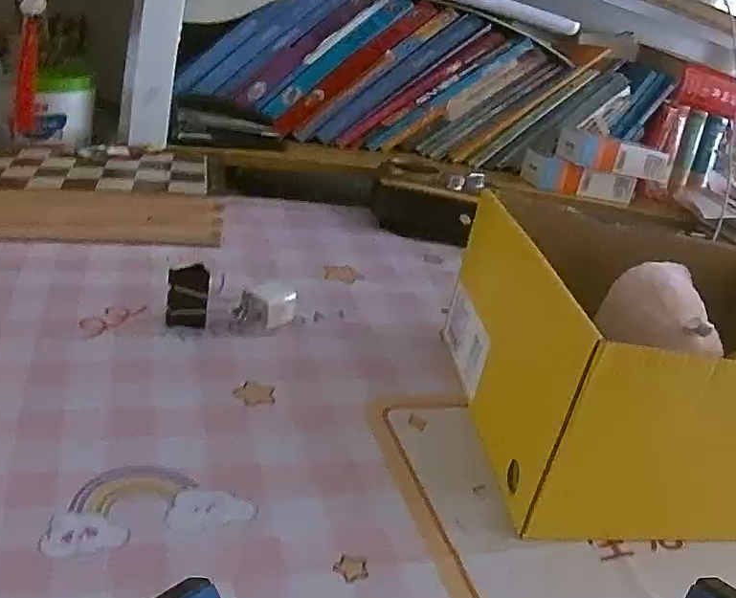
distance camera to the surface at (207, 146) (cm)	74
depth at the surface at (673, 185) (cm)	93
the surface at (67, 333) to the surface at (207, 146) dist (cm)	35
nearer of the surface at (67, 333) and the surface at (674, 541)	surface at (674, 541)
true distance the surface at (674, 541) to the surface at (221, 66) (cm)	66
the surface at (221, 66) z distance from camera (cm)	76
